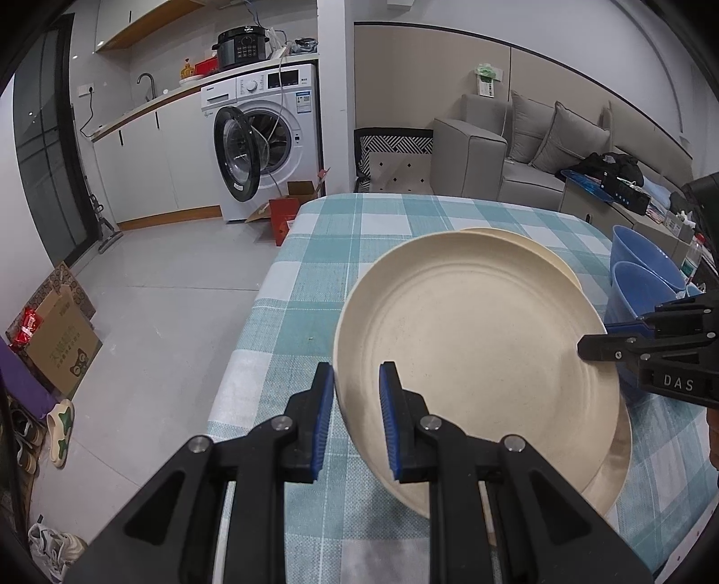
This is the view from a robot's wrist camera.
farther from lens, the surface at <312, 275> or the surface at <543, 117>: surface at <543, 117>
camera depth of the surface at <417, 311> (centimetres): 18.2
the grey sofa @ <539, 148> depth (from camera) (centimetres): 119.0
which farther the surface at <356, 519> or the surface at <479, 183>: surface at <479, 183>
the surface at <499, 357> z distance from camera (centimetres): 16.1
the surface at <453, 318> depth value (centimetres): 17.8
